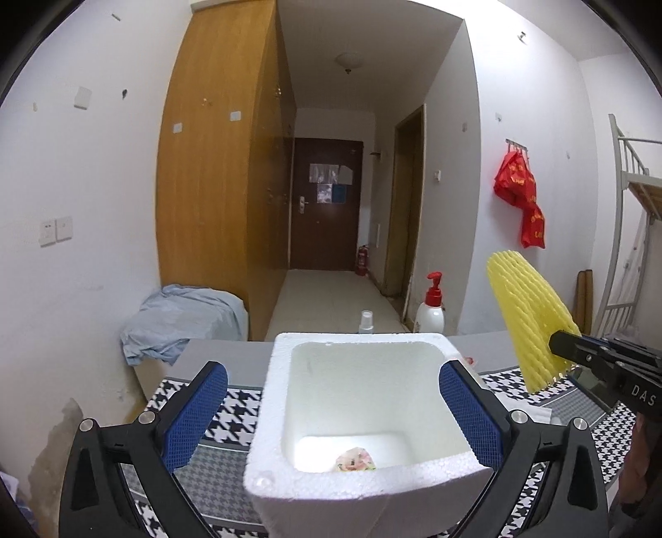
The depth of the point at (x=271, y=331) is 2.07 m.
As far as I can tell, the point at (x=461, y=126) is 1.24 m from the camera.
The vector from the point at (x=231, y=94) to the point at (x=188, y=130) has a length of 0.31 m.
The estimated distance from the point at (x=462, y=148) to the point at (x=295, y=193) is 2.72 m.
As the crow flies, the point at (x=358, y=323) to the point at (x=461, y=126) is 1.83 m.
